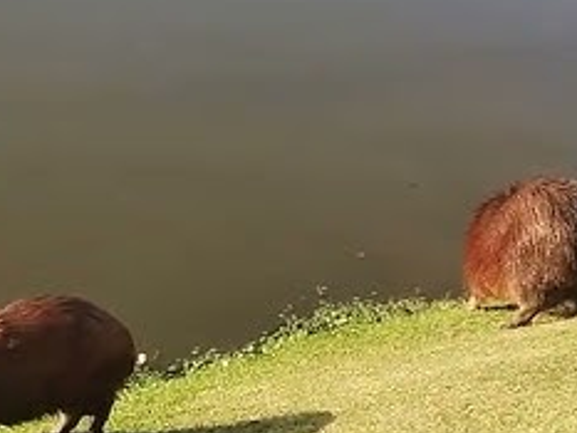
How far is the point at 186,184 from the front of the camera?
12676 millimetres

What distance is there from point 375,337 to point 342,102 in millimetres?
4972

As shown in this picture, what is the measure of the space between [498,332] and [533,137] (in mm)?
5318

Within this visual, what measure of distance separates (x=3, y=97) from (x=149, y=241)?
2858mm

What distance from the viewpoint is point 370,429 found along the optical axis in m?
7.35

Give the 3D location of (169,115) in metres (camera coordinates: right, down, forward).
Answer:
(-1.10, -0.93, 13.82)

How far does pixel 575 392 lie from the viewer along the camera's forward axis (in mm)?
7287

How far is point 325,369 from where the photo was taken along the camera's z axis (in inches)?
363

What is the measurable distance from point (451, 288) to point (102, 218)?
2.83m

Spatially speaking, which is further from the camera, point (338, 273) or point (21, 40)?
point (21, 40)

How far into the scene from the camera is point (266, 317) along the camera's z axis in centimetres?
1097

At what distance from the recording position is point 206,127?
13707 millimetres

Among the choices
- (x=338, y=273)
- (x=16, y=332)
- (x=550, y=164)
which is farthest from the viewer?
(x=550, y=164)

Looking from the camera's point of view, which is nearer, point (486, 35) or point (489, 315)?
point (489, 315)

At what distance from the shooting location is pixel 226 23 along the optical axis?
16033mm

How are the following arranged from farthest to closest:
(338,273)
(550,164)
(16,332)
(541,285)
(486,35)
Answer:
(486,35) → (550,164) → (338,273) → (541,285) → (16,332)

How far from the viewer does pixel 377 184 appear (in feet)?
43.0

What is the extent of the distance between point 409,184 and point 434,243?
40.2 inches

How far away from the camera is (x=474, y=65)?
15.7 m

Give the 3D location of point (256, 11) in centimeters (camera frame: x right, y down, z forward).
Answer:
(-36, -224, 1647)

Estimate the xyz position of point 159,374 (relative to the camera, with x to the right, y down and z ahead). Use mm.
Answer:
(-852, 1049, 9874)

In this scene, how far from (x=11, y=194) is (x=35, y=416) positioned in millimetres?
4830

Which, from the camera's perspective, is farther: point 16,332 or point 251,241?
point 251,241
